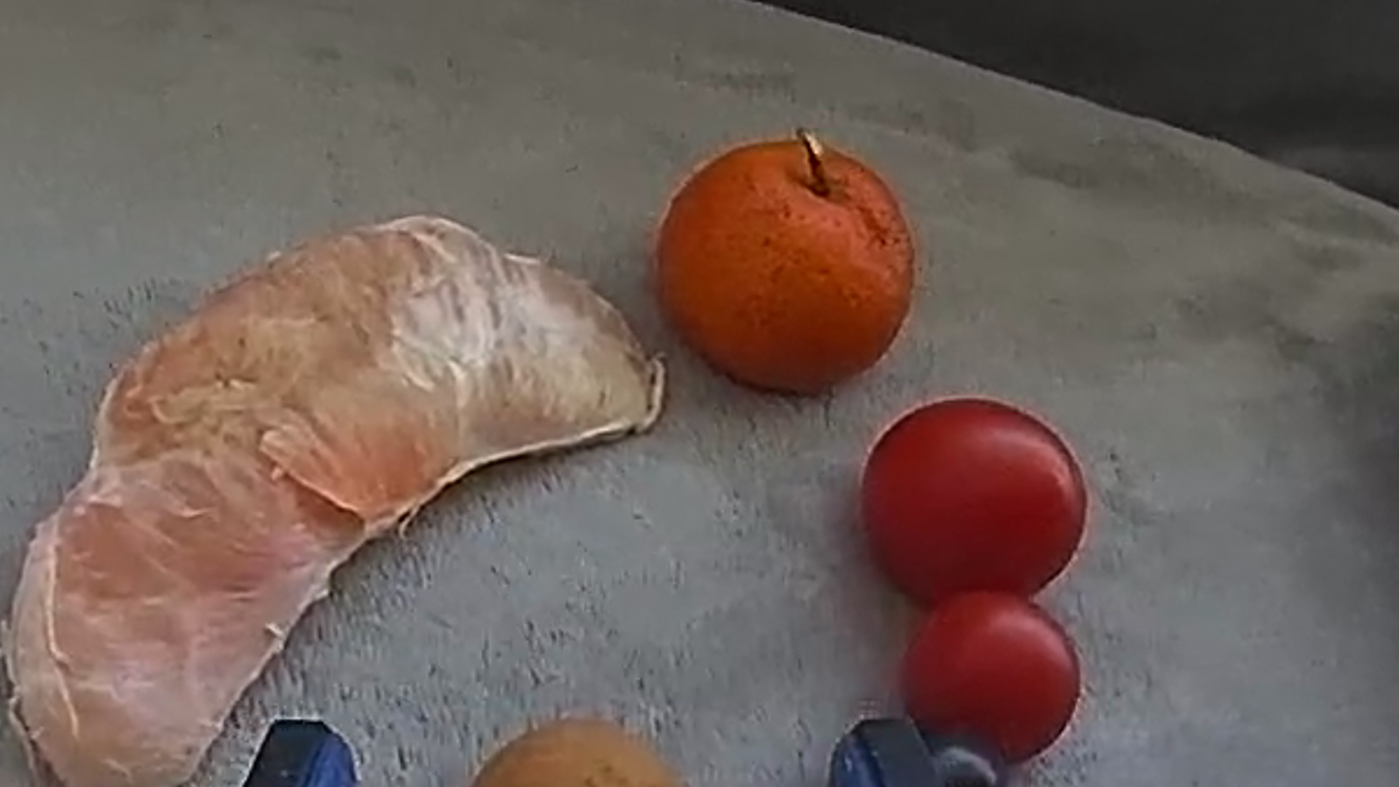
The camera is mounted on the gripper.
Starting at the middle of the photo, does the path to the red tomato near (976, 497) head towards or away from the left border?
Away from

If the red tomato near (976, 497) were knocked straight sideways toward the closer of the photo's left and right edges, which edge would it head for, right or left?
Right

